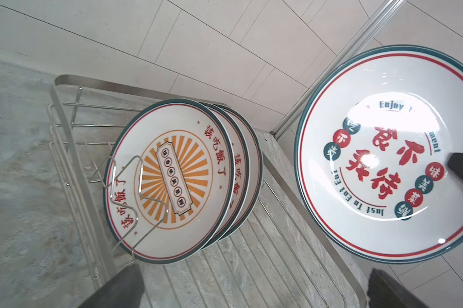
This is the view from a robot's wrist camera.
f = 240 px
**Does the right side of the frame lie nearer to the white plate at [401, 107] than the left side does? Return JSON.**
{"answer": "yes"}

**To put the white plate at [401, 107] at the image centre by sliding the object itself, should it move right or left? Return JSON.**
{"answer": "left"}

